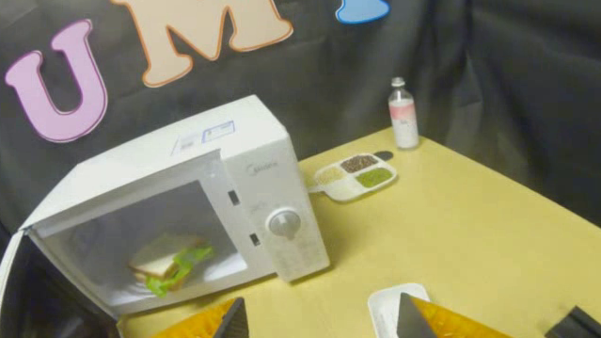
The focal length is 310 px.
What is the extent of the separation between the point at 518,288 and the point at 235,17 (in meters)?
0.76

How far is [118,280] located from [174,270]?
16.0cm

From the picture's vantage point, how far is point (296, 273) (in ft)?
1.35

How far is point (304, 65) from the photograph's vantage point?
693 millimetres

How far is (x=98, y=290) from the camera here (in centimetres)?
37.8

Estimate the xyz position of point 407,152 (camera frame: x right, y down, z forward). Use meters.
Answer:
(0.260, -0.048, 0.702)

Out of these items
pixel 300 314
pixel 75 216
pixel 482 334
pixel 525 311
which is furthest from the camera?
pixel 300 314

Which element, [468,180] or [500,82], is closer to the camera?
[468,180]

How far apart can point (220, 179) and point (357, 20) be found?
595 mm

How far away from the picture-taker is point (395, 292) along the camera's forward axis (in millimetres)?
332

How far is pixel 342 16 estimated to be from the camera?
656 millimetres

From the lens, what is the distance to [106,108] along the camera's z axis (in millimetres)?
594

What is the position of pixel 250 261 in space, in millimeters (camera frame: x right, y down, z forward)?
(-74, 152, 419)

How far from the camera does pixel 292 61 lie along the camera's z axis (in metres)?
0.68

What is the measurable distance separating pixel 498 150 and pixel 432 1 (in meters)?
0.62

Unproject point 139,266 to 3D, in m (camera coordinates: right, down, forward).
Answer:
(-0.260, 0.174, 0.411)

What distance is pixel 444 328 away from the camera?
0.10 m

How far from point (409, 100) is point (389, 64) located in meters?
0.17

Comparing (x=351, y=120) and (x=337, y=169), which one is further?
(x=351, y=120)

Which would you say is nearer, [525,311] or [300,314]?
[525,311]

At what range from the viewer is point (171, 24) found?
545mm

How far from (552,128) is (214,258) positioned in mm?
958

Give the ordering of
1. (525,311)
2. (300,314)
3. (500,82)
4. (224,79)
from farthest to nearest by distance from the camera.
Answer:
(500,82) > (224,79) > (300,314) > (525,311)
